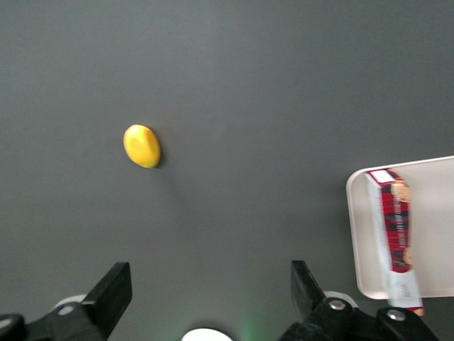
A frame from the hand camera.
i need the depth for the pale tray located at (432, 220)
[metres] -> roughly 0.475 metres
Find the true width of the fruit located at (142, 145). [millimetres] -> roughly 61 millimetres
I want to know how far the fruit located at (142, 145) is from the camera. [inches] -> roughly 20.2 inches
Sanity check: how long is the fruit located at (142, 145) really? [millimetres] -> roughly 86 millimetres
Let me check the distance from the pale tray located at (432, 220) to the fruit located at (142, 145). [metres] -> roughly 0.533 metres
